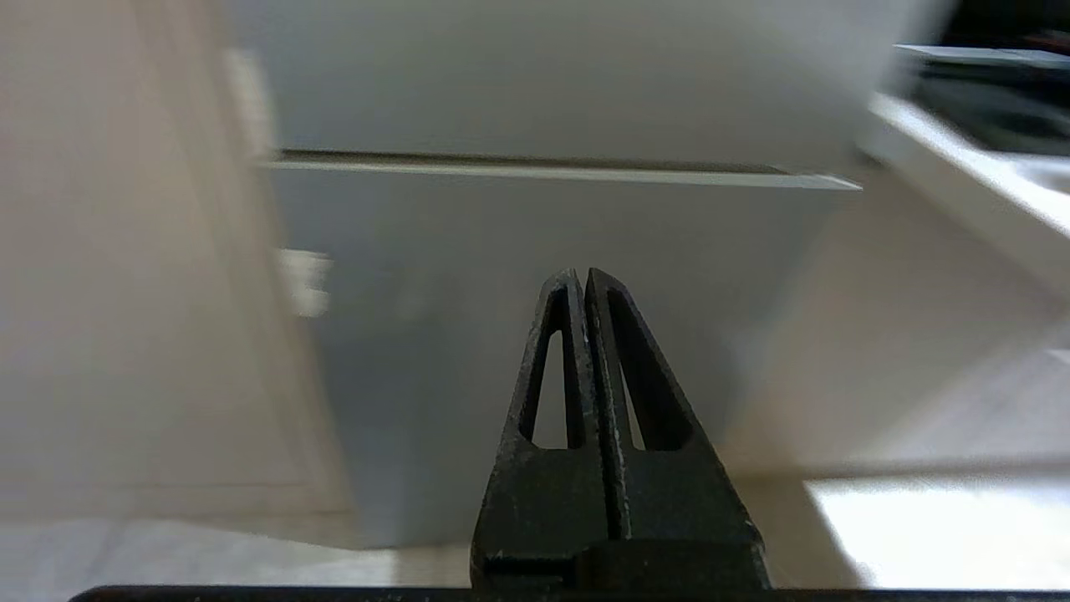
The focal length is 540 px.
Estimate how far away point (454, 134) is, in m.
0.530
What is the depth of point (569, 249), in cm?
63.6
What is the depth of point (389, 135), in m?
0.522
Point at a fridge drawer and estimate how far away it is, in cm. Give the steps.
Location: (670, 80)
Endpoints: (268, 84), (875, 84)
Apparent span = 875 - 268 = 607 px
Actual span ≈ 61.2 cm
Depth = focal length * actual span / apparent span = 540 * 61.2 / 607 = 54.4 cm
